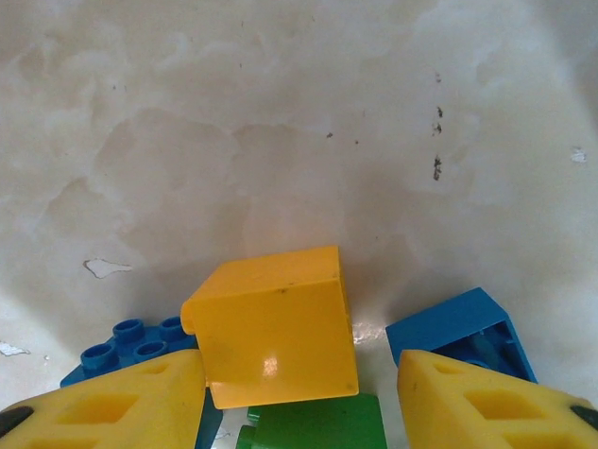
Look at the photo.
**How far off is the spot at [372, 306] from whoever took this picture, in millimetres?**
121 mm or so.

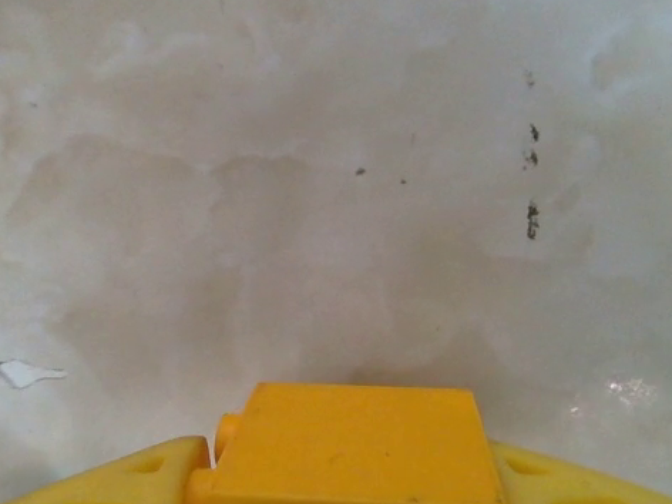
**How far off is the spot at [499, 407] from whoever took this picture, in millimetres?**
113 mm or so.

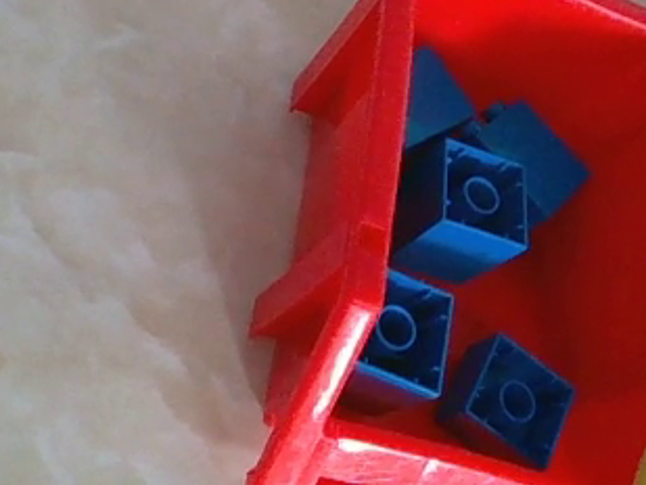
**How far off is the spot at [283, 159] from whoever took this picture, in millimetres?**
301 mm or so.

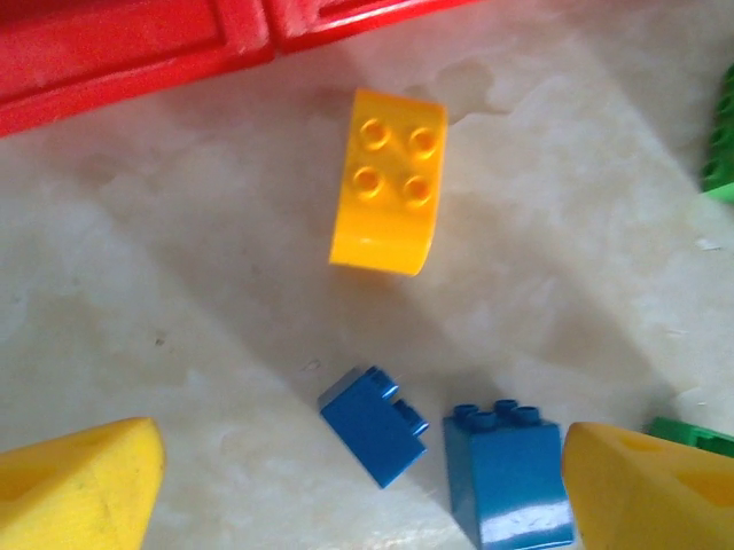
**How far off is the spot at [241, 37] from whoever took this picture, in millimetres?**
148 mm or so.

